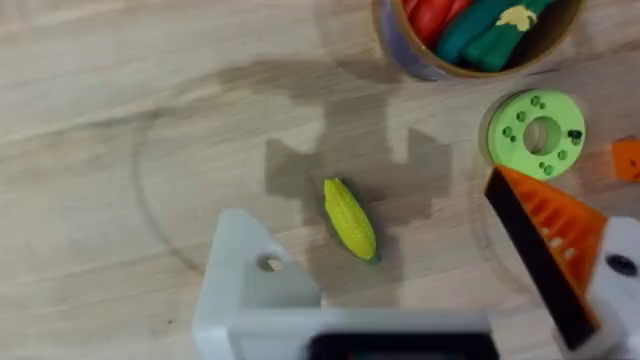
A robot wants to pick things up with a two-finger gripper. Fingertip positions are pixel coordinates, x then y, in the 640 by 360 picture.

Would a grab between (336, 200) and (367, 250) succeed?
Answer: No

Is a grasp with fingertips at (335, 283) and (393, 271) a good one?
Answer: No

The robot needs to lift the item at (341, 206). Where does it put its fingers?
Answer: [[324, 230], [370, 205]]

